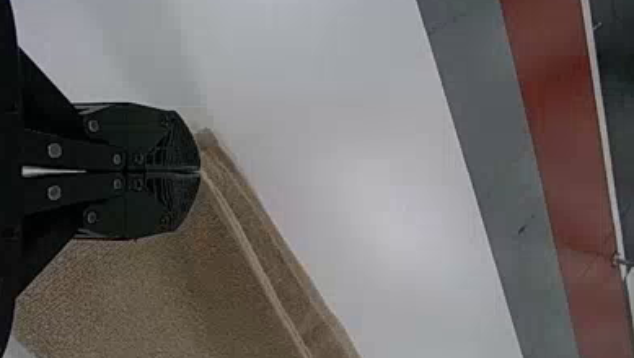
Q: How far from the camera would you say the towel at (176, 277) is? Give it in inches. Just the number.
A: 9.6
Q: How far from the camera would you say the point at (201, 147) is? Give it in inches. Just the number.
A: 9.9
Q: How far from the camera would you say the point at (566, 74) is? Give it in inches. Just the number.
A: 83.8
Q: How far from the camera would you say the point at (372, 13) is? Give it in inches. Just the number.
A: 12.6
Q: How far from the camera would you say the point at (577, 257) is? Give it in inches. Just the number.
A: 95.9
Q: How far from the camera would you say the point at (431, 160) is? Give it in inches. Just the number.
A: 14.9
